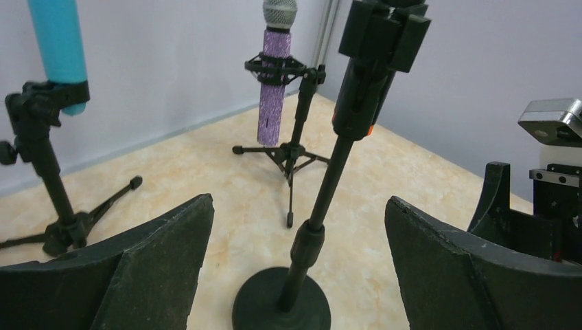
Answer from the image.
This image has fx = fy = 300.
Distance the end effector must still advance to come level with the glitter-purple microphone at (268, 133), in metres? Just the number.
0.282
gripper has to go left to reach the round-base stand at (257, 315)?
yep
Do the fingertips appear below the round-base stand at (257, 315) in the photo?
nope
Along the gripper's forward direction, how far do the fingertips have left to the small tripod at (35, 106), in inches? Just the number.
4.3
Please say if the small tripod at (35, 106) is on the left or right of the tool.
left
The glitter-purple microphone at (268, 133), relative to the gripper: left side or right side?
left
